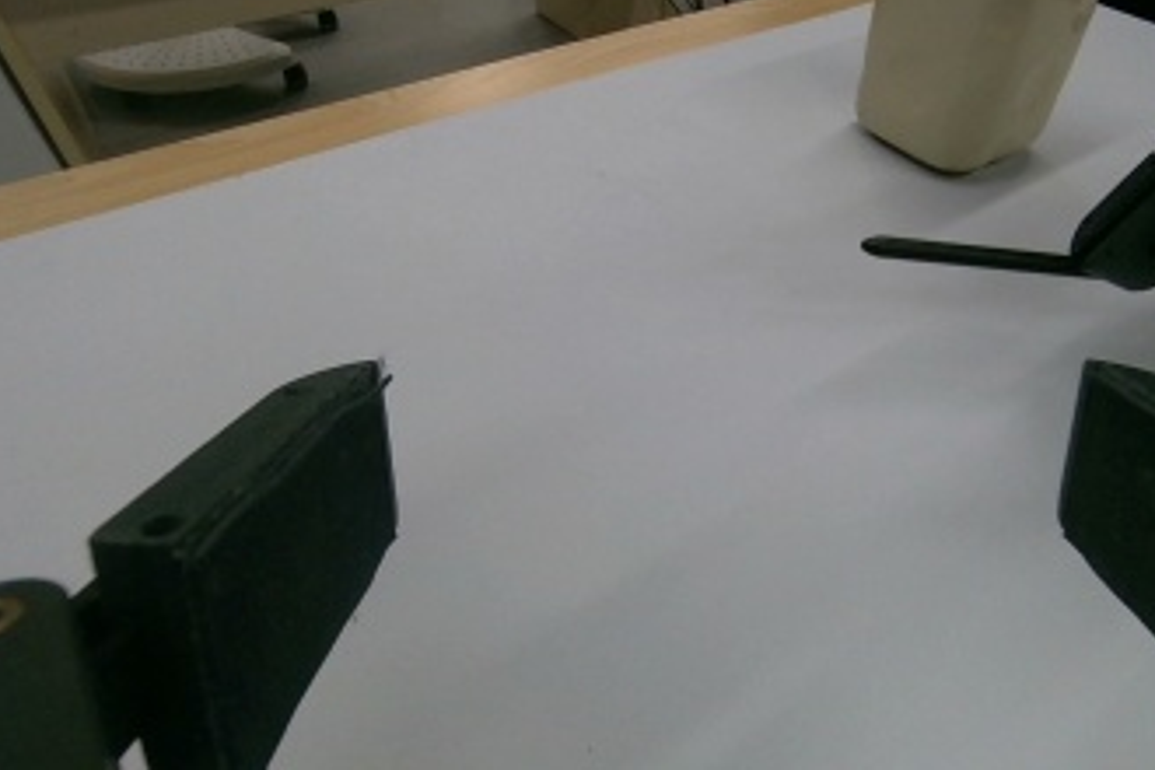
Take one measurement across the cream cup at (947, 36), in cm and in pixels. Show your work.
True size: about 9.6 cm
Edges: (873, 23), (1073, 59)
Size in the image = sqrt((1073 - 873)^2 + (59 - 23)^2) = 203 px
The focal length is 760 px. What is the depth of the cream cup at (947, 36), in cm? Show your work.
Distance = focal length * true size / size in the image = 760 * 9.6 / 203 = 35.9 cm
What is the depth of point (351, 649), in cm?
20.6
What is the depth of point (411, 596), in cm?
21.7
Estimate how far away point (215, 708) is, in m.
0.061
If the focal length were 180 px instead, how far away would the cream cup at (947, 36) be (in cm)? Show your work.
Distance = focal length * true size / size in the image = 180 * 9.6 / 203 = 8.5 cm
